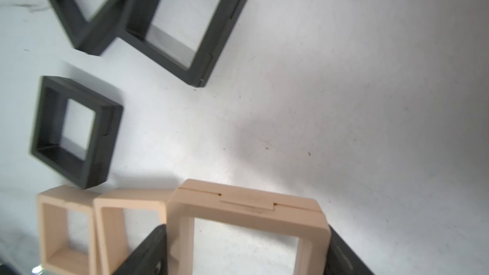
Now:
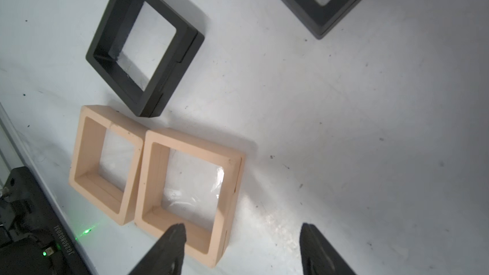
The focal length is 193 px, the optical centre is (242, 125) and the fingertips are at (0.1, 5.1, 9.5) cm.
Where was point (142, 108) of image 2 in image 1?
[85, 181]
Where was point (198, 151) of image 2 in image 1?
[138, 202]
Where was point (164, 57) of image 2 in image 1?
[91, 135]
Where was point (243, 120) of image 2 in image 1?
[170, 164]
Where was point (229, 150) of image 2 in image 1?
[164, 193]
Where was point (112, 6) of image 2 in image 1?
[40, 106]
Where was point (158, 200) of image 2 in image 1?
[124, 253]
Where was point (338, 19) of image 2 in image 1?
[207, 73]
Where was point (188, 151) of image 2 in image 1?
[131, 205]
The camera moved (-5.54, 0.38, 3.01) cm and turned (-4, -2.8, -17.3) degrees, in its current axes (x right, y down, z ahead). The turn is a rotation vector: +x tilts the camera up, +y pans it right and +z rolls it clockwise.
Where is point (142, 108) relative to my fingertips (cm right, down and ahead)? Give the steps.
In image 1: (85, 181)
Lens distortion: small
Corrected for the turn = (85, 181) rotated by (4, 2.8, 17.3) degrees = (94, 120)
Disparity in x = 94 - 142 = -48 px
Pixels from centre = 94 - 242 = -148 px
Depth = (focal length · move right - pixels from centre · move ahead) / disparity = (193 · (-5.54) - (-148) · 3.01) / (-48) = (-1069.22 - (-445.48)) / (-48) = -623.74 / (-48) = 13.0 cm
Right of the camera ≈ -6.8 cm
Down from the camera ≈ -1.0 cm
Offset = (right, down, depth) - fingertips = (-6.8, -1.0, 13.0) - (0.1, 5.1, 9.5) = (-6.9, -6.1, 3.5) cm
Between the fingers? no
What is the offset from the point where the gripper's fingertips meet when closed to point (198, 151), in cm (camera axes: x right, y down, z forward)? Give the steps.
In image 1: (138, 202)
Lens distortion: small
Corrected for the turn = (138, 202) rotated by (4, 2.8, 17.3) degrees = (136, 154)
Disparity in x = 136 - 198 = -62 px
Pixels from centre = 136 - 242 = -106 px
Depth = (focal length · move right - pixels from centre · move ahead) / disparity = (193 · (-5.54) - (-106) · 3.01) / (-62) = (-1069.22 - (-319.06)) / (-62) = -750.16 / (-62) = 12.1 cm
Right of the camera = (x - centre x) · depth / focal length = (198 - 242) · 12.1 / 193 = -2.8 cm
Down from the camera = (y - centre y) · depth / focal length = (151 - 125) · 12.1 / 193 = 1.6 cm
Offset = (right, down, depth) - fingertips = (-2.8, 1.6, 12.1) - (0.1, 5.1, 9.5) = (-2.9, -3.5, 2.6) cm
Between the fingers? no
